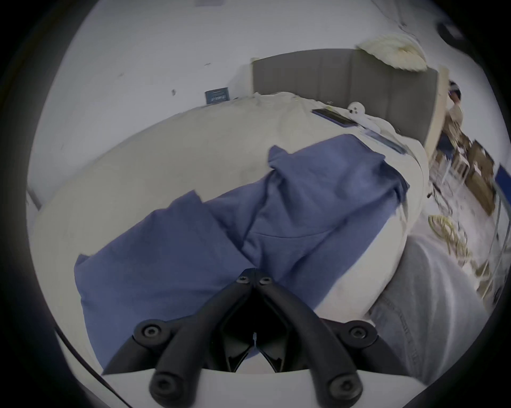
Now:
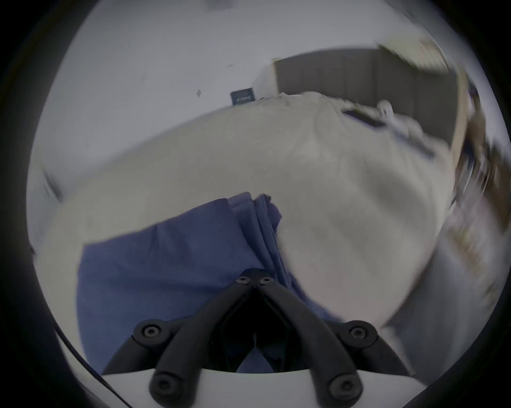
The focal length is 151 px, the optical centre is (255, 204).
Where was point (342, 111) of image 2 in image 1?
[313, 111]
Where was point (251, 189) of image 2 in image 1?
[205, 191]
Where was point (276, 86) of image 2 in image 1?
[251, 86]
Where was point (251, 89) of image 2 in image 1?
[226, 89]
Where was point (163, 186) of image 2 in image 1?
[128, 189]
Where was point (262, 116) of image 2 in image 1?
[230, 116]
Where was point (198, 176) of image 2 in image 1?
[160, 178]
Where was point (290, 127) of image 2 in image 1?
[255, 127]
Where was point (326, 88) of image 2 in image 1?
[300, 88]
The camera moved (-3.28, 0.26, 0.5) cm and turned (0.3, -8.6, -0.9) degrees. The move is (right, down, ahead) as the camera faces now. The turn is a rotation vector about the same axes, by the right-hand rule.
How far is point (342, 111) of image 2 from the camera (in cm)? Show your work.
Same point in image 1: (313, 111)
Lens distortion: too large to triangulate
Depth: about 40.2 cm
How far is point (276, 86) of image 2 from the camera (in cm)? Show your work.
Same point in image 1: (251, 86)
Lens distortion: too large to triangulate
Depth: about 94.4 cm
